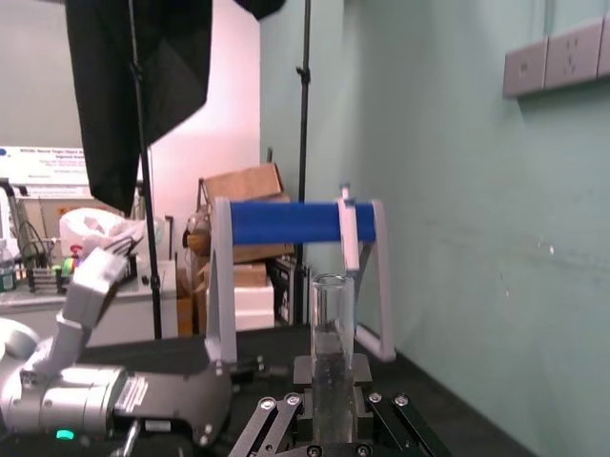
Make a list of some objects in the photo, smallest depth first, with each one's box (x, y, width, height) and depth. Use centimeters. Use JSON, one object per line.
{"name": "blue and gray rack", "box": [206, 188, 190, 175], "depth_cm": 66.1}
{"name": "clear bottle", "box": [0, 239, 16, 54], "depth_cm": 108.8}
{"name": "black softbox light", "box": [65, 0, 220, 338], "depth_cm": 111.0}
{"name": "white plastic bag", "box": [59, 208, 87, 50], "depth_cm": 127.4}
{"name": "cardboard box", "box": [199, 263, 69, 25], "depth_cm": 177.2}
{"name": "cardboard box", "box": [204, 164, 79, 40], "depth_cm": 179.0}
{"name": "cardboard box", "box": [191, 256, 19, 79], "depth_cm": 186.9}
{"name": "cardboard box", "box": [176, 268, 18, 69], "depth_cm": 210.1}

